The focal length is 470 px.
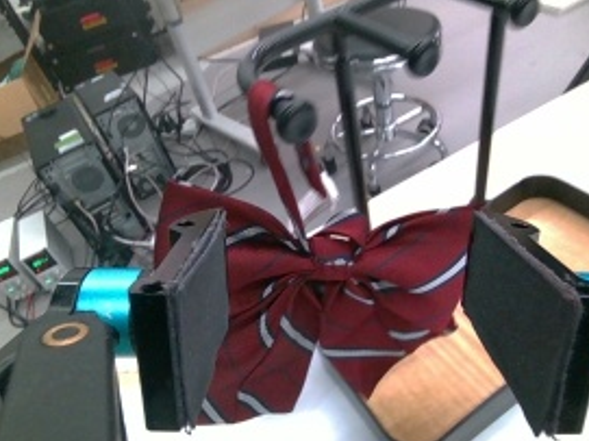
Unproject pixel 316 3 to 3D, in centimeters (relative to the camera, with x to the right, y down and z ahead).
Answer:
(8.3, -82.5, 179.0)

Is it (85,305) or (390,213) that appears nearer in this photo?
(85,305)

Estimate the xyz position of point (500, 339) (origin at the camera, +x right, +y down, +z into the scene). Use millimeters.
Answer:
(39, 22, 87)

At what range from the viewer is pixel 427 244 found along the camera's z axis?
189 millimetres

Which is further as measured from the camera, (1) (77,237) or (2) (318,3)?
(2) (318,3)

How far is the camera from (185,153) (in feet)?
5.79

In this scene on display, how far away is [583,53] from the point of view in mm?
1664

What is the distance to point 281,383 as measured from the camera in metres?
0.21

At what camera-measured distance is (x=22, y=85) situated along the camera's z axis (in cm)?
193.9

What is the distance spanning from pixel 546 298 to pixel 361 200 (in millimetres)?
175

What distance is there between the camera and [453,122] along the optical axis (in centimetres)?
155.6

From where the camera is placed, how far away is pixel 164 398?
74 mm

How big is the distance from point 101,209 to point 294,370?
128.2cm

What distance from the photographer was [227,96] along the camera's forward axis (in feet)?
6.79

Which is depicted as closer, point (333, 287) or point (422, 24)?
point (333, 287)

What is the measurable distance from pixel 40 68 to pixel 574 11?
2.39 meters

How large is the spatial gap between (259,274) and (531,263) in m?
0.11
